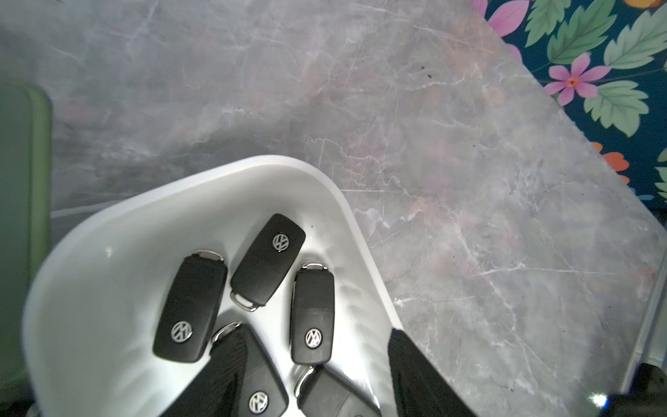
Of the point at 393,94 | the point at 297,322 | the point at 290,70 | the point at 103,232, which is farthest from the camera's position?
the point at 393,94

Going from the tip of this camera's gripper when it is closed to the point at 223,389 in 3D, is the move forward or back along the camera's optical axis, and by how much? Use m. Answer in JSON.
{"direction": "back", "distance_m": 0.024}

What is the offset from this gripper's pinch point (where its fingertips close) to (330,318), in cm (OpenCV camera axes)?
(0.6, 2.6, 8.0)

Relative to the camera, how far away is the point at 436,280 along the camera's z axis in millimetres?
220

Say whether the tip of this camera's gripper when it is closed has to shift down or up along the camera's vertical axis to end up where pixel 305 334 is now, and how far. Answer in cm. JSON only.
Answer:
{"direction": "down", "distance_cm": 3.4}

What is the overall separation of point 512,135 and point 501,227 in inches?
4.42

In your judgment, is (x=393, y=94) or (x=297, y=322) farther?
(x=393, y=94)

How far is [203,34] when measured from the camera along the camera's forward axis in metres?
0.210

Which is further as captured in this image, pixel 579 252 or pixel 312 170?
pixel 579 252

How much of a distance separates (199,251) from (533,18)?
0.478m

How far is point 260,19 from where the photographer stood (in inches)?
8.94

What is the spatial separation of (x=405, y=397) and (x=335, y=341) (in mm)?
117

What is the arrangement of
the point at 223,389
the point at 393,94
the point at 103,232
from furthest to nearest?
the point at 393,94 > the point at 103,232 > the point at 223,389

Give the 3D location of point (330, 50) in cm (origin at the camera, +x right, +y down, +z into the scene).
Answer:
(0.8, -15.3, 23.9)

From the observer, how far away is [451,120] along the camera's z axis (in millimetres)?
263

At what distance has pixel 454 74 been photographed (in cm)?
27.8

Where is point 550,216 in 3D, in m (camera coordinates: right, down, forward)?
(0.263, 0.007, 0.268)

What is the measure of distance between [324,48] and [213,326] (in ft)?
0.839

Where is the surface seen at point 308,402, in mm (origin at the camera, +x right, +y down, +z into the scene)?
(-10, 126, 163)

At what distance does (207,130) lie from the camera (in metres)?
0.196

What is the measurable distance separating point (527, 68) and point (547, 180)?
168 mm

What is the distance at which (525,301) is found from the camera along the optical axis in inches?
9.41

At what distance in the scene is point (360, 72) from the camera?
243 millimetres

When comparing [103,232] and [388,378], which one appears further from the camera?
[388,378]

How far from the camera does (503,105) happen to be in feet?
0.942

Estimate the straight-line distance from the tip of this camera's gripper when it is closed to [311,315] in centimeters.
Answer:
8.1

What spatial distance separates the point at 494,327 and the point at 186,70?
14.20 inches
